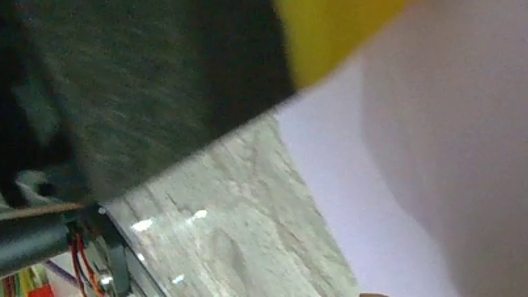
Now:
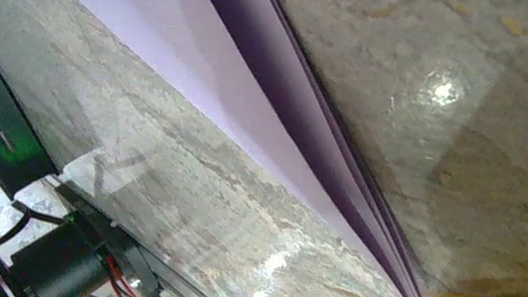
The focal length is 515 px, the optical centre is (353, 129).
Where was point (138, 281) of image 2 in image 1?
[110, 279]
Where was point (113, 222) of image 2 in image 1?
[102, 210]
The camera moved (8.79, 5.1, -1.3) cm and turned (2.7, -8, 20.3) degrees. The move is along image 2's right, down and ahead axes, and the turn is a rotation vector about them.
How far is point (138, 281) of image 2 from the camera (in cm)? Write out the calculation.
Same point in image 1: (110, 279)
Lens distortion: small
Corrected for the turn = (110, 279) rotated by (-2.7, 8, -20.3) degrees = (256, 359)
Disparity in x = 256 - 138 = 118 px
Pixels from centre = 256 - 353 = -97 px
Depth = (focal length * move right - pixels from centre * move ahead) / disparity = (515 * 8.79 - (-97) * (-1.3)) / 118 = (4526.85 - 126.1) / 118 = 4400.75 / 118 = 37.3 cm
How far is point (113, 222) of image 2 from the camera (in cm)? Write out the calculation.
Same point in image 1: (102, 210)
Lens distortion: small
Corrected for the turn = (102, 210) rotated by (-2.7, 8, -20.3) degrees = (227, 297)
Disparity in x = 227 - 113 = 114 px
Pixels from centre = 227 - 353 = -126 px
Depth = (focal length * move right - pixels from centre * move ahead) / disparity = (515 * 8.79 - (-126) * (-1.3)) / 114 = (4526.85 - 163.8) / 114 = 4363.05 / 114 = 38.3 cm
